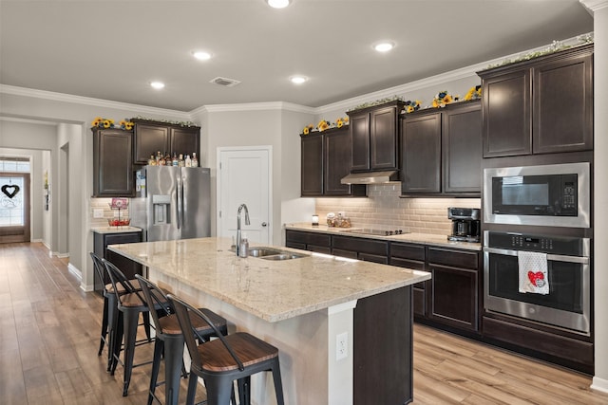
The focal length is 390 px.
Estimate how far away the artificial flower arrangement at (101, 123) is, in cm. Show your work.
Edges: (92, 122), (114, 123)
True size ≈ 31.5 cm
Apparent size = √((114 - 92)² + (123 - 122)²) = 22 px
Depth = focal length · true size / apparent size = 390 · 31.5 / 22 = 558.4 cm
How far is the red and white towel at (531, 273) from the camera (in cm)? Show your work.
Edges: (533, 252), (533, 293)
True size ≈ 32.7 cm
Apparent size = 293 - 252 = 41 px
Depth = focal length · true size / apparent size = 390 · 32.7 / 41 = 311.0 cm
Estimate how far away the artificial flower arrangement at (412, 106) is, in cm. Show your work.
Edges: (403, 106), (421, 106)
True size ≈ 19.8 cm
Apparent size = 421 - 403 = 18 px
Depth = focal length · true size / apparent size = 390 · 19.8 / 18 = 429.0 cm
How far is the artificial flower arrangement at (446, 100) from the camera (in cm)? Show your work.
Edges: (433, 107), (457, 96)
True size ≈ 27.4 cm
Apparent size = √((457 - 433)² + (107 - 96)²) = 26 px
Depth = focal length · true size / apparent size = 390 · 27.4 / 26 = 411.0 cm
